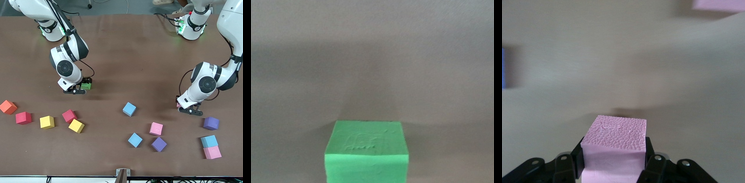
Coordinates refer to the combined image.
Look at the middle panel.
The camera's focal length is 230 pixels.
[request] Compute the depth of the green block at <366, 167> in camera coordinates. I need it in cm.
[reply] Roughly 16.1 centimeters.
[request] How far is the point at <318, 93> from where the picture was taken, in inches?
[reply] Roughly 8.2 inches.
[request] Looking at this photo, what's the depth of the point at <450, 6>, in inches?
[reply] Roughly 7.4 inches.
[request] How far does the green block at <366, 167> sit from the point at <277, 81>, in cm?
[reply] Roughly 11.0 centimeters.
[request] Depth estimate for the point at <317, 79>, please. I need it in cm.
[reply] Roughly 20.6 centimeters.
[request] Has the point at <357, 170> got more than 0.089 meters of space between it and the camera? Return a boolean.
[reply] True
